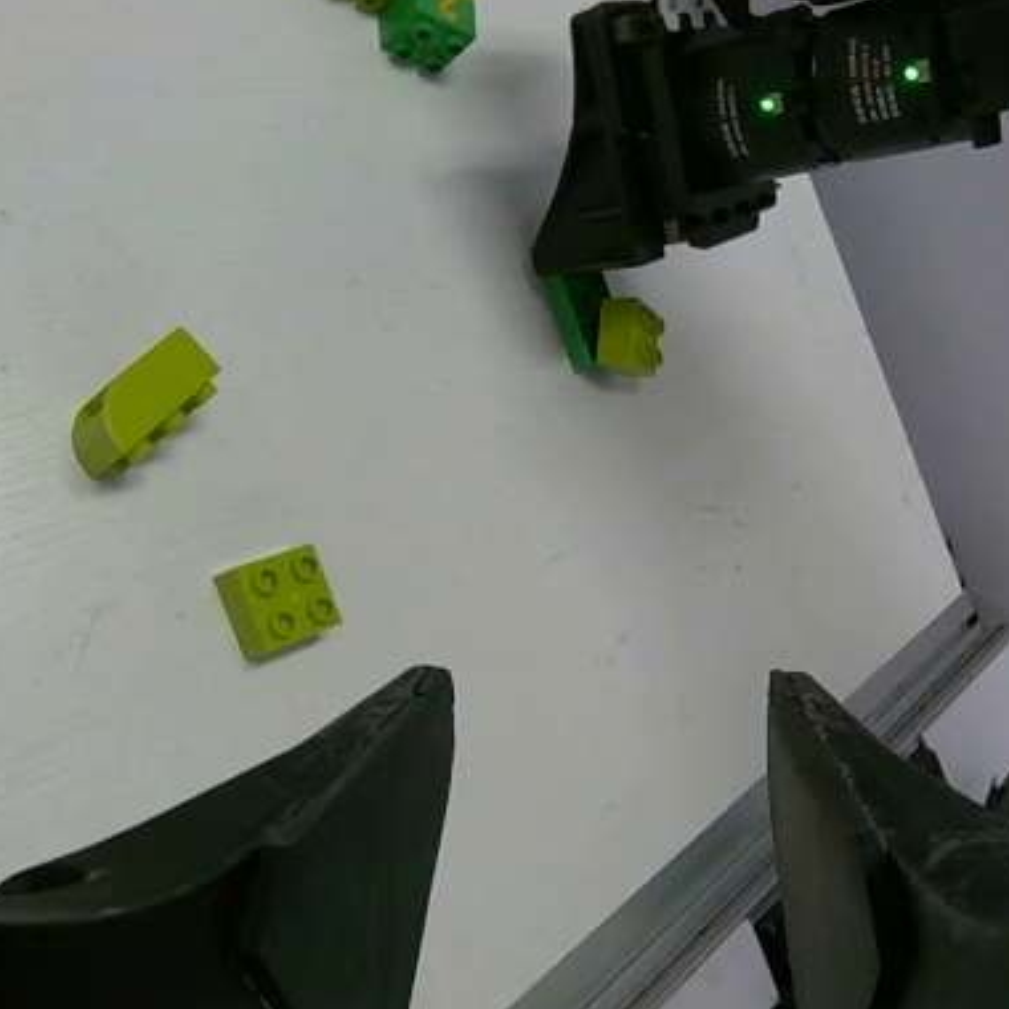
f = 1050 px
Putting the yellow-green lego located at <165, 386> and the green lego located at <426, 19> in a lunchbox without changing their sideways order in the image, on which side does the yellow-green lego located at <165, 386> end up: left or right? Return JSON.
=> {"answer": "left"}
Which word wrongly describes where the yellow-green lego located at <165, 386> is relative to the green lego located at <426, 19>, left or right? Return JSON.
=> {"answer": "right"}
